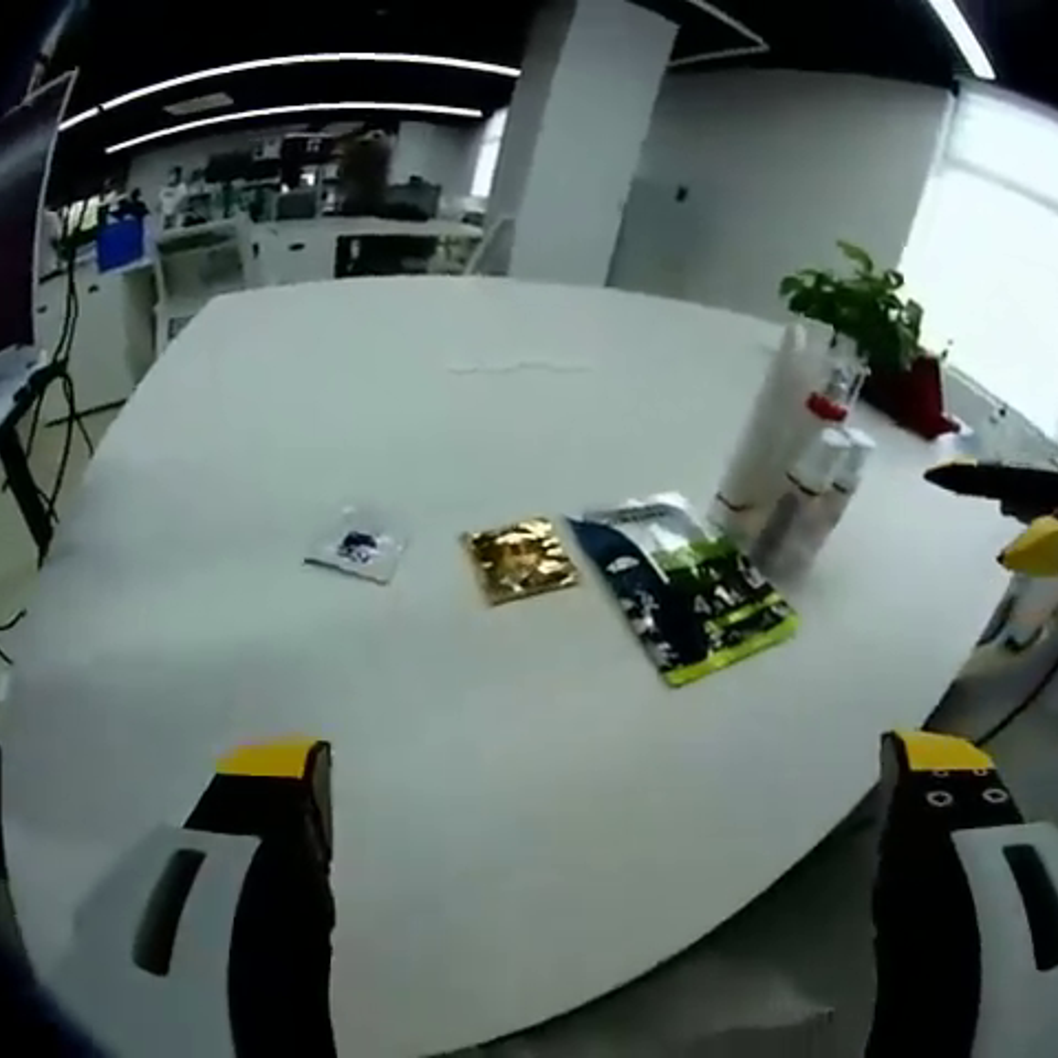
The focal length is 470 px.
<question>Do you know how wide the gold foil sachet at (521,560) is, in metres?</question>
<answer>0.063 metres</answer>
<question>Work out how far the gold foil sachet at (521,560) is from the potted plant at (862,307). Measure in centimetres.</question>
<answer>96.6 centimetres</answer>
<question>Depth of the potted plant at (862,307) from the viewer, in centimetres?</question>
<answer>82.5 centimetres</answer>
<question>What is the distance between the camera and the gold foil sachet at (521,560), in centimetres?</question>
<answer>30.5 centimetres</answer>
